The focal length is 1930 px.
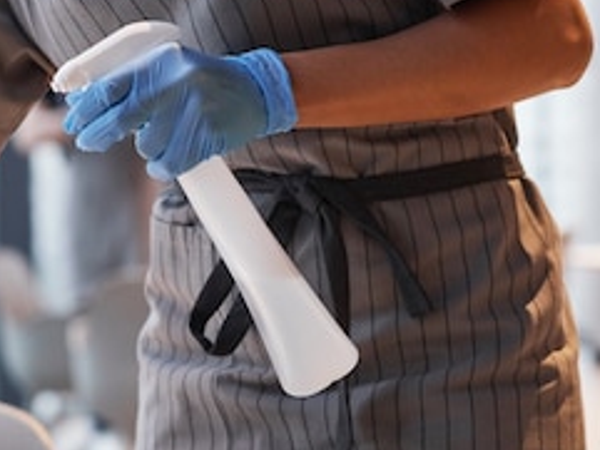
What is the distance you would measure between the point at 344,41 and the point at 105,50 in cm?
25

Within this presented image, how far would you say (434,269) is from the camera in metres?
1.62

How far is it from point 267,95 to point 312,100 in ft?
0.12

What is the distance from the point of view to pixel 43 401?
6.99 m

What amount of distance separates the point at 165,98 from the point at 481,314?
0.35 metres

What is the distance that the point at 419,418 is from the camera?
1609mm

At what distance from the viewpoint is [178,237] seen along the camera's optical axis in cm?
174

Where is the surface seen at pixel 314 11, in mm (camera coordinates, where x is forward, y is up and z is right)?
(1612, 179, 13)

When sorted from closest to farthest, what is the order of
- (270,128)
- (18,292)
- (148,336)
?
(270,128) → (148,336) → (18,292)

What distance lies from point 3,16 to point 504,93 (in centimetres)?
52

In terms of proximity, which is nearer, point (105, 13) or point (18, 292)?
point (105, 13)

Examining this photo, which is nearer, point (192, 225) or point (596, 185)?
point (192, 225)

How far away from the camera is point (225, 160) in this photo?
5.43 feet

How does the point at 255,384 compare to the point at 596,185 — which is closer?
the point at 255,384

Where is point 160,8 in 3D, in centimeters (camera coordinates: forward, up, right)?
(166, 19, -12)

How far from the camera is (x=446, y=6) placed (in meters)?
1.55

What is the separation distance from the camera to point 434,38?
151 centimetres

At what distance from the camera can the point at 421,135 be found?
1.62 metres

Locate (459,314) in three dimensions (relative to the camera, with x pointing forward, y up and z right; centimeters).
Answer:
(161, -7, 13)

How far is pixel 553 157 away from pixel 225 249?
9643 millimetres

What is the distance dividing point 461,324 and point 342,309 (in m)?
0.10

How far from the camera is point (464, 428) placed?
161 cm

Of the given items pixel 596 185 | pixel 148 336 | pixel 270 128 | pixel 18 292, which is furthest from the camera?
pixel 596 185
